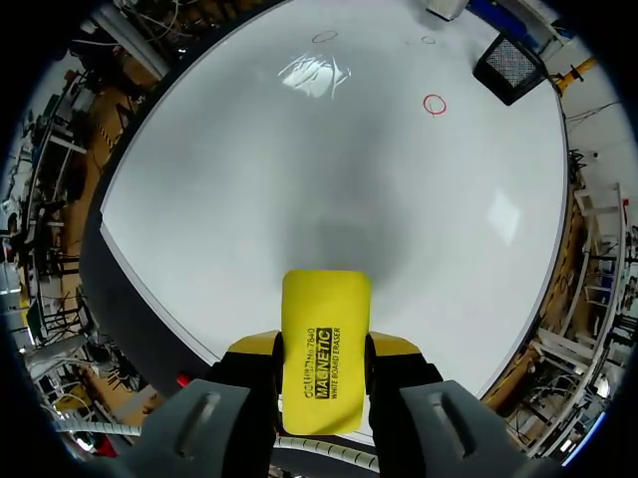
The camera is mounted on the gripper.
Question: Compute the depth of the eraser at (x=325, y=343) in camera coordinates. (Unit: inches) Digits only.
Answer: 4

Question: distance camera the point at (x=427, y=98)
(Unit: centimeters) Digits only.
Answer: 16

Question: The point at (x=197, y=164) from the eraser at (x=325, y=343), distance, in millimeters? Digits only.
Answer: 194

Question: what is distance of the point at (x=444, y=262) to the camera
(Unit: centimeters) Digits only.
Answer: 16

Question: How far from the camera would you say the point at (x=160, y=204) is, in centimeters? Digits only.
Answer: 17

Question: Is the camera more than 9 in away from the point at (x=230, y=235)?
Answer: no

